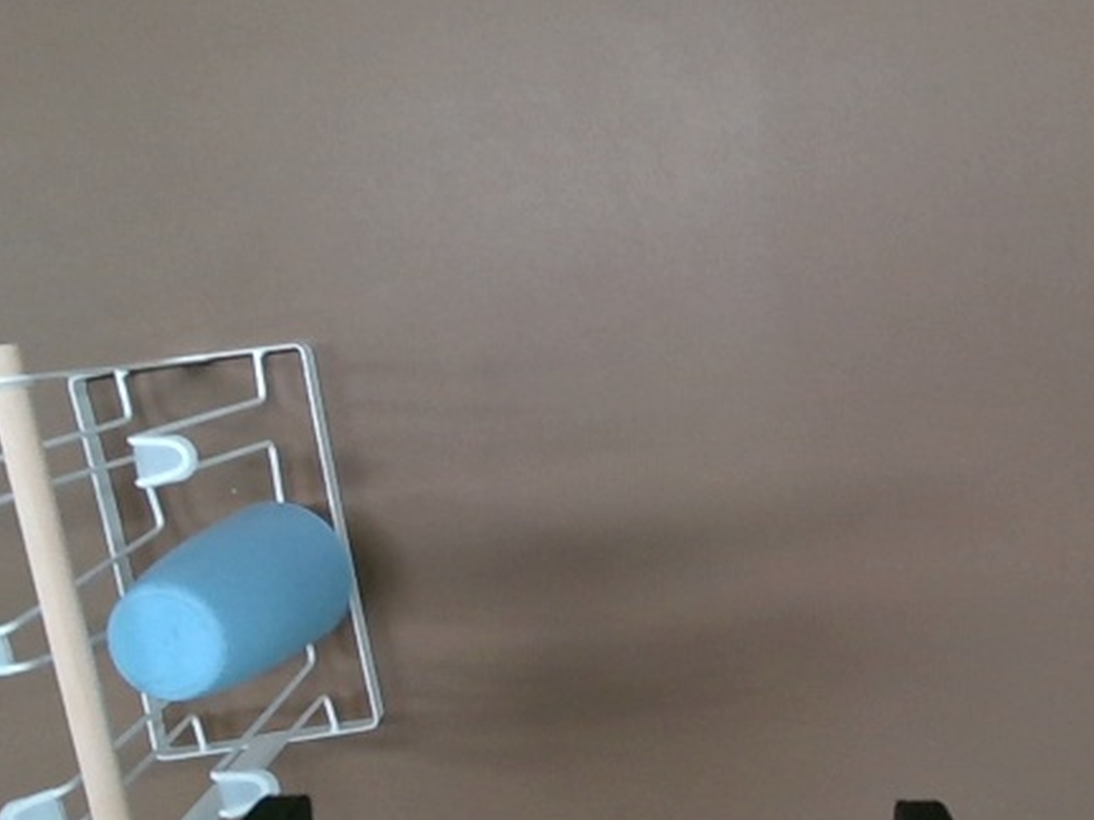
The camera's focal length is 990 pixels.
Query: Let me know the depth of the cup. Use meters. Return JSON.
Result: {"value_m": 0.421}
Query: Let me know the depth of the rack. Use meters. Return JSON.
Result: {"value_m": 0.556}
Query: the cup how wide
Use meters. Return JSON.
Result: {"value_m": 0.069}
